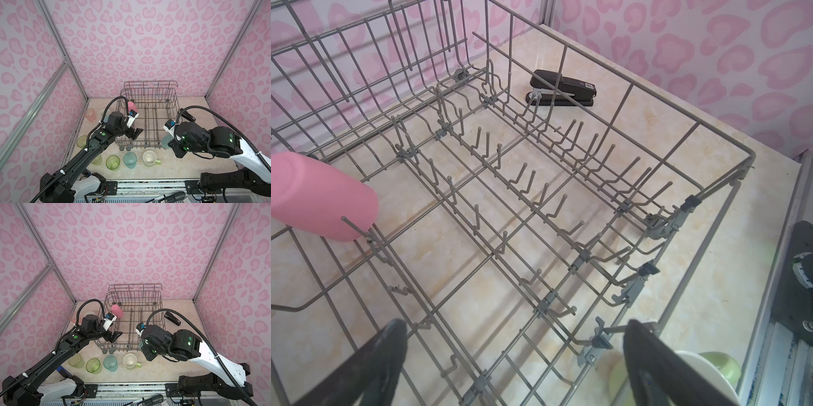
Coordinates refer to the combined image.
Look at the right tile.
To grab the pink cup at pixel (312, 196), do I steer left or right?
Left
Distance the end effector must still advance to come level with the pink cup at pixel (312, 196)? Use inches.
5.7 inches
